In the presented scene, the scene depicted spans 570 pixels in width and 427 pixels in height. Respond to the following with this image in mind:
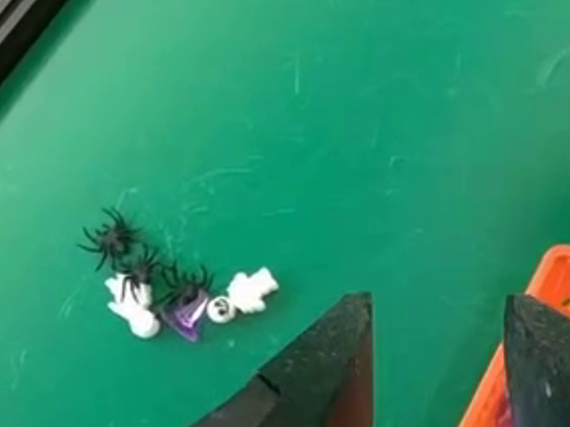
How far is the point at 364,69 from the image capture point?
35.7 cm

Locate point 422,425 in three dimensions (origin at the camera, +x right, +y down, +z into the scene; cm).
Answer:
(6.4, 10.0, 29.8)

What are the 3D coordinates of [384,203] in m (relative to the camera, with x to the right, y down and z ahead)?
(0.052, -0.005, 0.333)

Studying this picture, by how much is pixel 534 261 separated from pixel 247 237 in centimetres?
14.6

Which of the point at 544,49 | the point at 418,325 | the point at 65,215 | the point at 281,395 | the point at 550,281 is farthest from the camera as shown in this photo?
the point at 65,215

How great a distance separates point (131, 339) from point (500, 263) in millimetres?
188

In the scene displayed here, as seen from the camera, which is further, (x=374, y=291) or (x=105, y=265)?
(x=105, y=265)

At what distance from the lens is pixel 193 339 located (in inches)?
12.88

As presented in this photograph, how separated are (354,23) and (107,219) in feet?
0.567

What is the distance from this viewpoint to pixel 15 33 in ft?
1.284

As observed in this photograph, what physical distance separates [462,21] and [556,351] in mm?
311

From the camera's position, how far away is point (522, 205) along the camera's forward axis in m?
0.319

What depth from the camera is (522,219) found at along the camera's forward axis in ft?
1.038

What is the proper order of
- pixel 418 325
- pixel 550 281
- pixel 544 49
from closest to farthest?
pixel 550 281, pixel 418 325, pixel 544 49

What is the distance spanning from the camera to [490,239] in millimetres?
317

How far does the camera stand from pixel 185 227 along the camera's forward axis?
1.149 ft

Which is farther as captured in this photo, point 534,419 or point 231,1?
point 231,1

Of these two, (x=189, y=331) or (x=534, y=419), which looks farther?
(x=189, y=331)

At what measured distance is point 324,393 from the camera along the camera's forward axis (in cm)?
7.0

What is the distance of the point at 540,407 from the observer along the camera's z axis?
8.3 centimetres

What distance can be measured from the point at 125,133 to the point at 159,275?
85mm

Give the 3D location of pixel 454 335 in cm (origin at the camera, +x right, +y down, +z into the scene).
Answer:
(8.2, 5.9, 30.7)

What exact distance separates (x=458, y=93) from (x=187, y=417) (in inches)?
8.50
